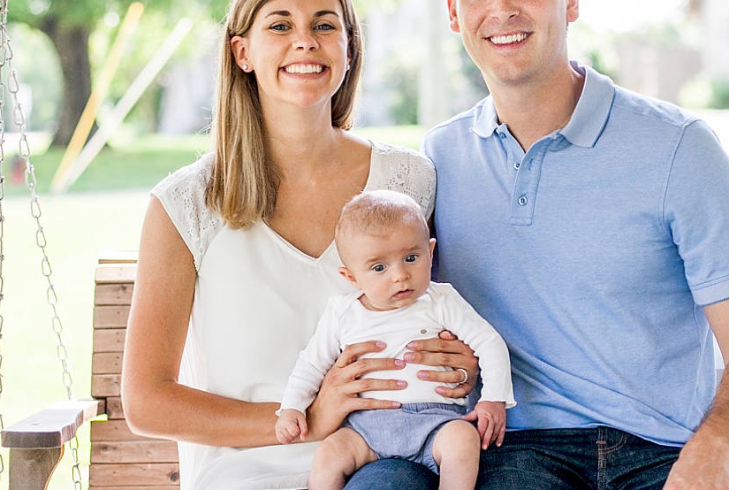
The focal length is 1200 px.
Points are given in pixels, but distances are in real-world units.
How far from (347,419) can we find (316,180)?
0.50 metres

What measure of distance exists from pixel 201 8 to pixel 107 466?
14986mm

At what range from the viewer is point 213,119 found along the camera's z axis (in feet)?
7.88

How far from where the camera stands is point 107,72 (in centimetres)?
1373

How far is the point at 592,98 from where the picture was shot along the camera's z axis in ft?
7.38

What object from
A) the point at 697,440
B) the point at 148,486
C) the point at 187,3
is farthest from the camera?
the point at 187,3

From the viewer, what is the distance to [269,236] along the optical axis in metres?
2.31

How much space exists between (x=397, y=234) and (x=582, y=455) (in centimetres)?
52

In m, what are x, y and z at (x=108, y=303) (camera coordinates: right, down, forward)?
(-0.61, 0.14, 2.88)

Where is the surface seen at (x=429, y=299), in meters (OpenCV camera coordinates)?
(0.12, 0.10, 2.21)

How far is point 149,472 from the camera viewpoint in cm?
281

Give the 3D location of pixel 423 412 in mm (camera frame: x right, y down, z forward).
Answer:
(106, 300, 2145)

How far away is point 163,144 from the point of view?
699 inches

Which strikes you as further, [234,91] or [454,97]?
[454,97]

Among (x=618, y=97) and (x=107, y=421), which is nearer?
(x=618, y=97)

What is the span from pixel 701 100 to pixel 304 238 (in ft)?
70.1

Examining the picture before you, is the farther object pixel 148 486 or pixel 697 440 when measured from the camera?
pixel 148 486

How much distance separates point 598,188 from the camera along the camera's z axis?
220 centimetres

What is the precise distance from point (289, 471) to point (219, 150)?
0.64 m

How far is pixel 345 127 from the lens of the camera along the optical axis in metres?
2.51

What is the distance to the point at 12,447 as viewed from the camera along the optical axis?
2.31 metres

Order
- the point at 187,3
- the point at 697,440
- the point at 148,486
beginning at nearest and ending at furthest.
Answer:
the point at 697,440 → the point at 148,486 → the point at 187,3

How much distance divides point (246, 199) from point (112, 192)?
1128 centimetres
